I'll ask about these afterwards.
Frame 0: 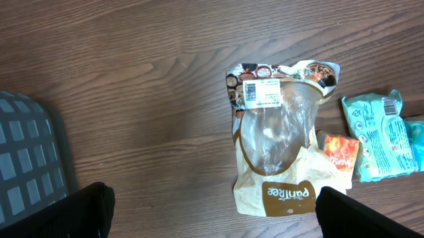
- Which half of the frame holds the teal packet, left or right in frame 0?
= right
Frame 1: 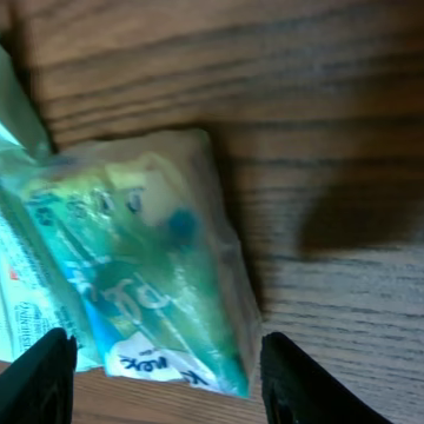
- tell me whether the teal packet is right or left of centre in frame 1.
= left
